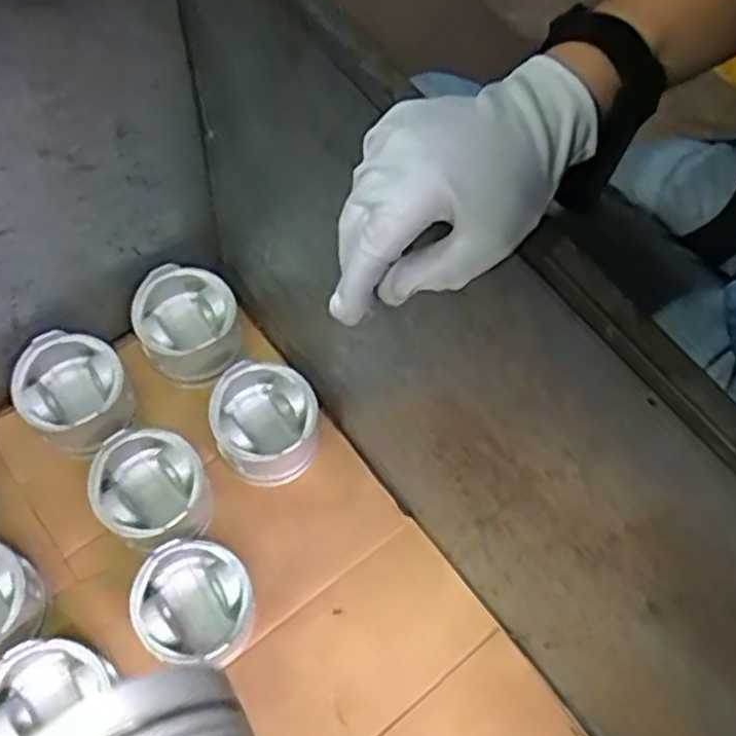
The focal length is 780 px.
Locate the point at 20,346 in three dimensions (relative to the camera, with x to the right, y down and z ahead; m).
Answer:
(-0.336, -0.020, 0.758)

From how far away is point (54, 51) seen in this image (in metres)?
0.54

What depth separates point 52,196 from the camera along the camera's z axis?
0.65m

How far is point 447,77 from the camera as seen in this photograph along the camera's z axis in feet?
1.79

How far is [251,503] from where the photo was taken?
0.78 m

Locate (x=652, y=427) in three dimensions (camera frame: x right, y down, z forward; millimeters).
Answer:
(140, 29, 386)

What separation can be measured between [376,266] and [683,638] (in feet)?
0.96

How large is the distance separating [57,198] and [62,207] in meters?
0.01

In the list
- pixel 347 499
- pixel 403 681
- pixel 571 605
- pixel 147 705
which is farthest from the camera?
pixel 347 499

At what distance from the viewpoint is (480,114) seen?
14.73 inches

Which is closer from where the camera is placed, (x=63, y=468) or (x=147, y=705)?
(x=147, y=705)

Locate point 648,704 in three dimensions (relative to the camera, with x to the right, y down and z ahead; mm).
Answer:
(202, 242, 564)

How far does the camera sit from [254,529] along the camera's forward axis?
2.525ft

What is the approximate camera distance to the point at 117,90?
597 mm

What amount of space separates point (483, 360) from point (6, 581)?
461 millimetres

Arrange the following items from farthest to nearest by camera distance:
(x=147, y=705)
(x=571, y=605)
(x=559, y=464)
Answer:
(x=571, y=605) → (x=559, y=464) → (x=147, y=705)

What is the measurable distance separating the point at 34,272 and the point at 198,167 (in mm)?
176

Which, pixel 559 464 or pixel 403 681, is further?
pixel 403 681

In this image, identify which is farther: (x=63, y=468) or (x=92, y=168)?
(x=63, y=468)

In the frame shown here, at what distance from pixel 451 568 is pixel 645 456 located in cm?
40.1

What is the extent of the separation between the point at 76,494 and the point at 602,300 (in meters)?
0.59

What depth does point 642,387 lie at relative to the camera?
14.82 inches

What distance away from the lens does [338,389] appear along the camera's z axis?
786 mm
